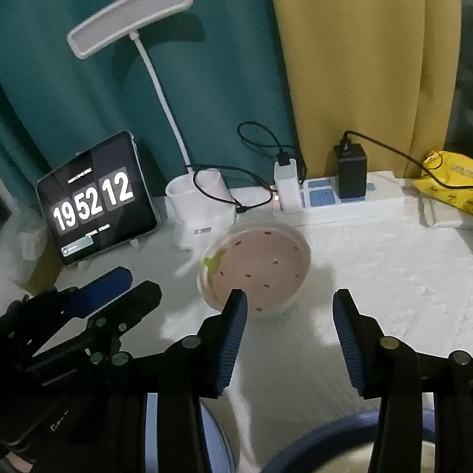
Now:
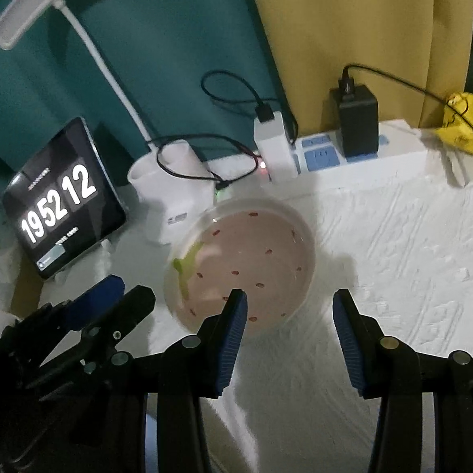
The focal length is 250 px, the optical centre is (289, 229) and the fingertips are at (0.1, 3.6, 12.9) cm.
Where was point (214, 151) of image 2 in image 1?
[238, 182]
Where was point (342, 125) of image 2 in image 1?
[339, 174]
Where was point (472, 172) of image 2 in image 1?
[440, 214]
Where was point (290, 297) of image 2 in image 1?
[287, 296]
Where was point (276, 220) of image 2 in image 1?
[285, 239]
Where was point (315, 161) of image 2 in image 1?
[317, 199]
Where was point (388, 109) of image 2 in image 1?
[379, 161]
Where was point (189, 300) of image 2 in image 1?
[213, 289]
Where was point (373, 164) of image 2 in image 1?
[360, 205]
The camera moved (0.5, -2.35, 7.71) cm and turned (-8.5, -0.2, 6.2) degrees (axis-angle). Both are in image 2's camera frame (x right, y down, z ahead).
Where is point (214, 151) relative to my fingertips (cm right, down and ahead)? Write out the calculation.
Match in image 1: (238, 182)
Lens distortion: too large to triangulate
Depth ≈ 31.4 cm
Right of the camera ≈ -10.1 cm
Down from the camera ≈ -10.4 cm
From the fingertips = (right, down, depth) − fingertips = (-10.1, -10.4, 31.4) − (0.1, 3.6, 12.9) = (-10.2, -14.0, 18.5) cm
Between the fingers? no
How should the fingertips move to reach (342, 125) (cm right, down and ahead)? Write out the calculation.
Match in image 1: (339, 174)
Lens distortion: small
Corrected for the turn = (339, 174) rotated by (8.5, 0.2, -6.2) degrees = (334, 128)
Shift in x = 334 − 342 = -8 px, too small to triangulate
Depth ≈ 21.7 cm
Right of the camera ≈ 4.9 cm
Down from the camera ≈ -9.7 cm
From the fingertips = (right, down, depth) − fingertips = (4.9, -9.7, 21.7) − (0.1, 3.6, 12.9) = (4.8, -13.3, 8.8) cm
Between the fingers? no
